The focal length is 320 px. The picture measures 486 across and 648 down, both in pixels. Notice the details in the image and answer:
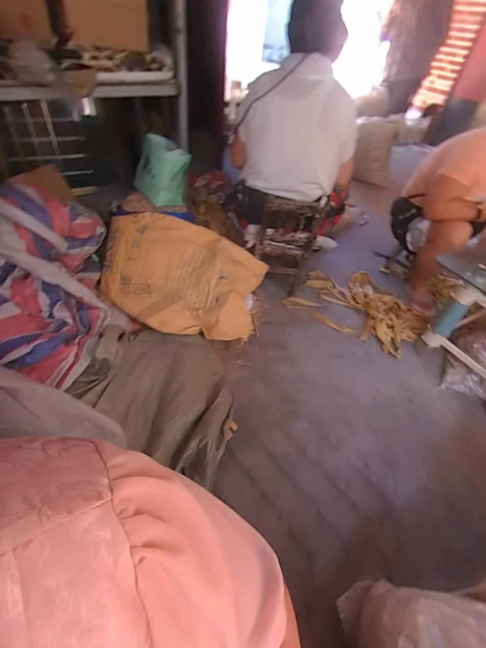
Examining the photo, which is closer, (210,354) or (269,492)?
(269,492)

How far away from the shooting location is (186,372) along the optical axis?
113.4 cm

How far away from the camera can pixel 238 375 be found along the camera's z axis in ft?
4.122

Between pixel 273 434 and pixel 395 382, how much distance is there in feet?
1.937

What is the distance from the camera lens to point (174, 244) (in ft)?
4.331

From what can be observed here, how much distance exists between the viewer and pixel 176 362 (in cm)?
115.9

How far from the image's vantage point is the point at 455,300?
1225 millimetres

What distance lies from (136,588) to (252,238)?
4.483 feet

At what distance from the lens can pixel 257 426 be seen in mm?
1104

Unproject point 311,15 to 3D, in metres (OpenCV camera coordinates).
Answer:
(0.213, -0.966, 1.005)

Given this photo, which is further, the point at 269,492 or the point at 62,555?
the point at 269,492

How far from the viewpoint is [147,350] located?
1170 mm

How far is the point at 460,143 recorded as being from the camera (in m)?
1.413

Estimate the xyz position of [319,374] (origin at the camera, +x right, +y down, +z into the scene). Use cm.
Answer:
(31.4, 20.7, 132.0)

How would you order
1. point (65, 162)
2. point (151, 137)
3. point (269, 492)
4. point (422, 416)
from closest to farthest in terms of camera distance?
1. point (269, 492)
2. point (422, 416)
3. point (151, 137)
4. point (65, 162)

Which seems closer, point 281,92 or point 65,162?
point 281,92

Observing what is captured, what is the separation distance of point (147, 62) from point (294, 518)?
1.723 metres

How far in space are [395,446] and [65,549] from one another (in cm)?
122.9

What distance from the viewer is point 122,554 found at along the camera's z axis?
0.148 m

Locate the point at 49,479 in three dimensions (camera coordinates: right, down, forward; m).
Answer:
(-0.089, 0.072, 0.149)

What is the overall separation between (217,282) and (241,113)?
25.37 inches

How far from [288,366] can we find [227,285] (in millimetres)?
419

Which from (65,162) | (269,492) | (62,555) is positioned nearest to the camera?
(62,555)
